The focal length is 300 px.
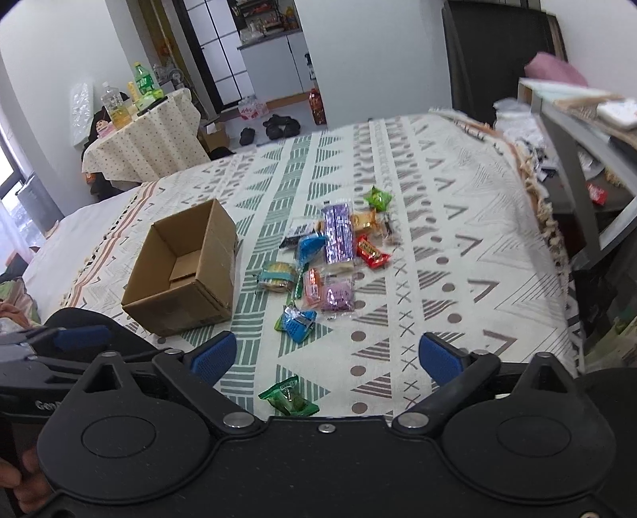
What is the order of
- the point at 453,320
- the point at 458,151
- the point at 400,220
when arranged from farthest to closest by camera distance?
the point at 458,151
the point at 400,220
the point at 453,320

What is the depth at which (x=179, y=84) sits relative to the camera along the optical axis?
2630mm

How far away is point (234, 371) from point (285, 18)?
131.59 inches

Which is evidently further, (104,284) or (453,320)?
(104,284)

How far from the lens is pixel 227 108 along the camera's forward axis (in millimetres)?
3238

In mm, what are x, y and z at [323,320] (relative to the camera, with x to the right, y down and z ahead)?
(-4, 78, 392)

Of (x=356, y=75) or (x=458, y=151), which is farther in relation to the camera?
(x=356, y=75)

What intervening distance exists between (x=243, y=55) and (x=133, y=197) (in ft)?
7.386

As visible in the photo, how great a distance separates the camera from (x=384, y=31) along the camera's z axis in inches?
49.25

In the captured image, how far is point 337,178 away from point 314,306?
0.332 m

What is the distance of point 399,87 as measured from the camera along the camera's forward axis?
150.6 cm

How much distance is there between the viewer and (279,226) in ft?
1.806

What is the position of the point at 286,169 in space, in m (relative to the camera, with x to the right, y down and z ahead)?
(-0.102, -0.233, 0.726)

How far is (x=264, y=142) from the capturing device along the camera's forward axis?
209.9 cm

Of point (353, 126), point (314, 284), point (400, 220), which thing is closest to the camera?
point (314, 284)

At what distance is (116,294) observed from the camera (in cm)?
54.5

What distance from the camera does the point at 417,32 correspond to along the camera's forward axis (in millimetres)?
1228

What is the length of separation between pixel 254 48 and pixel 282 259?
2.786 metres

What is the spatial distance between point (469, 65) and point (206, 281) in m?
0.819

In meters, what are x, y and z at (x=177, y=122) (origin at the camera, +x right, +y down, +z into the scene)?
(-0.631, -0.589, 1.047)

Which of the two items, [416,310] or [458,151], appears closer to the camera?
[416,310]

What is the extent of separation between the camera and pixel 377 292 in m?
0.396

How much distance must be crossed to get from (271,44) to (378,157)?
2.509 m
